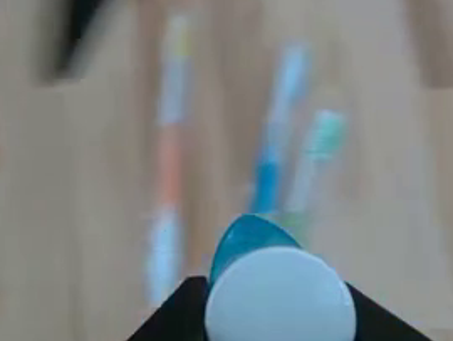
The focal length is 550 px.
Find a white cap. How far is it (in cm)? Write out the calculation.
Position in the image: (279, 321)
Opposite edges: (205, 322), (354, 322)
Size in pixels = 354 - 205 = 149 px
Physical size ≈ 2.3 cm
Distance = focal length * physical size / size in pixels = 550 * 2.3 / 149 = 8.5 cm
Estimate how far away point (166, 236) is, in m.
0.312
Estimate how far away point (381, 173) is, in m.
0.334
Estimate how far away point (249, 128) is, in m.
0.329
